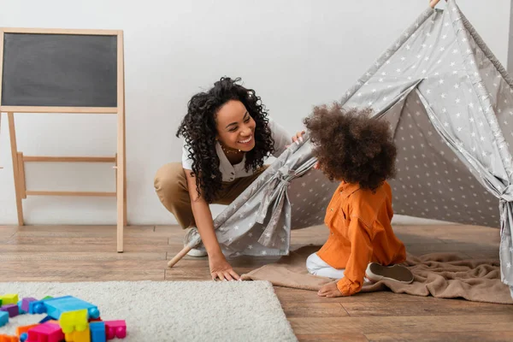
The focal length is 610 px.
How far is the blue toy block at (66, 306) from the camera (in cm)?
185.1
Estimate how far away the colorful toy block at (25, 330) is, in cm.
172.9
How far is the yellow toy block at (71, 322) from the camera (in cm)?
168.8
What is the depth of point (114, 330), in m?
1.78
